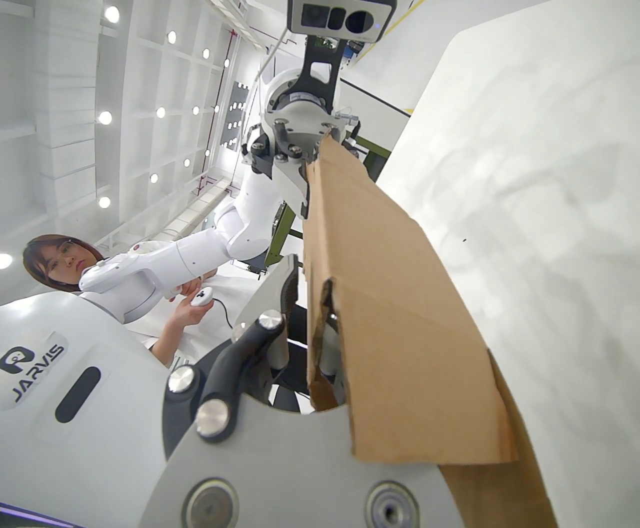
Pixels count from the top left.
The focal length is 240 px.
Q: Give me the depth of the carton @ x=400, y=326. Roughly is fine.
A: It's about 7 centimetres away.
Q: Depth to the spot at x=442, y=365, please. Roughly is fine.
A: Roughly 7 centimetres.
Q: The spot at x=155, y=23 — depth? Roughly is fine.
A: It's 356 centimetres away.
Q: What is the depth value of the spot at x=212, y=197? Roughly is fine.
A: Roughly 644 centimetres.
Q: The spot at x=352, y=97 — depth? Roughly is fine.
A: 137 centimetres or so.
